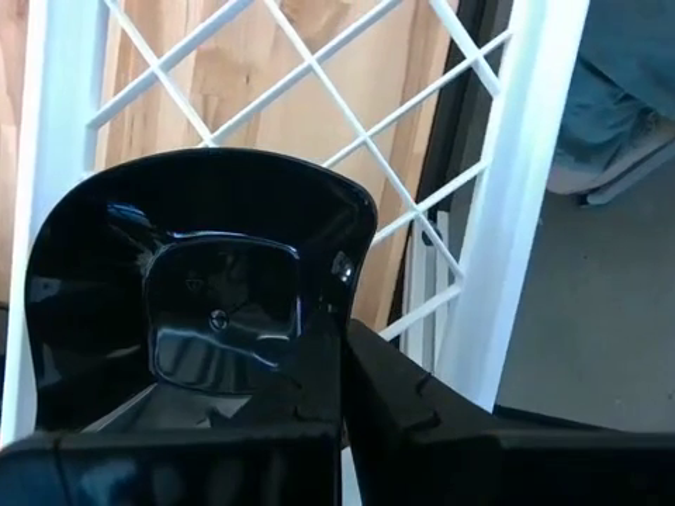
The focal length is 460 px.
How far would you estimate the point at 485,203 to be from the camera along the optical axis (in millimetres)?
123

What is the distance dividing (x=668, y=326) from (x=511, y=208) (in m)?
1.235

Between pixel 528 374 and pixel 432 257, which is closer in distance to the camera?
pixel 432 257

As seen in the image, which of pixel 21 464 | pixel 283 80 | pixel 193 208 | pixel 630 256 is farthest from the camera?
pixel 630 256

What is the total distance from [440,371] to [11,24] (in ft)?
0.999

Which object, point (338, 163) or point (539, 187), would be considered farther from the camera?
point (338, 163)

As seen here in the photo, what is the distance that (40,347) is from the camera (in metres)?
0.111

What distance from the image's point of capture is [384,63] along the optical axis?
0.848 feet

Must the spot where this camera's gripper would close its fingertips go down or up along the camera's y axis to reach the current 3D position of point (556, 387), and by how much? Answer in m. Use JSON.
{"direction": "down", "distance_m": 0.306}

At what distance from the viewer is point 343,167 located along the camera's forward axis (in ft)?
0.875

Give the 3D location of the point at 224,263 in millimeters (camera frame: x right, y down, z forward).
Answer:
(-31, 3, 121)

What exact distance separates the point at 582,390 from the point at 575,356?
89mm

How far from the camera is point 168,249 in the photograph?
4.74 inches

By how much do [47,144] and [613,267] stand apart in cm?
120.1

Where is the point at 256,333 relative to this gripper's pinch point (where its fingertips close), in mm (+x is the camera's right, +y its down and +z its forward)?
(-24, 2, 12)

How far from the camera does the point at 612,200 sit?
3.481 feet

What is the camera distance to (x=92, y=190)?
109 mm

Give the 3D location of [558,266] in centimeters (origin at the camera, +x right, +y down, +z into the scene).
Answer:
(50.8, 3.1, 109.0)

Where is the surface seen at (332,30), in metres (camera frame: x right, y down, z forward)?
(-0.003, -0.125, 0.255)

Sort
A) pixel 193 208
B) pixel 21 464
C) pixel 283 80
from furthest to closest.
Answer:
1. pixel 283 80
2. pixel 193 208
3. pixel 21 464

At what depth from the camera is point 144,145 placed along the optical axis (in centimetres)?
26.4

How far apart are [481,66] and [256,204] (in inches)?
2.55

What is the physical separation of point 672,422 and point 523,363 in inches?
15.08

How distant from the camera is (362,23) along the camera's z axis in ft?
0.830

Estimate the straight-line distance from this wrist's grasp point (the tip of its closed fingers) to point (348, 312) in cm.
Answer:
1.1

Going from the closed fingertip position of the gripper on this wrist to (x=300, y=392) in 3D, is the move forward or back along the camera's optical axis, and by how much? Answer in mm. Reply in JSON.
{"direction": "back", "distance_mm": 42}
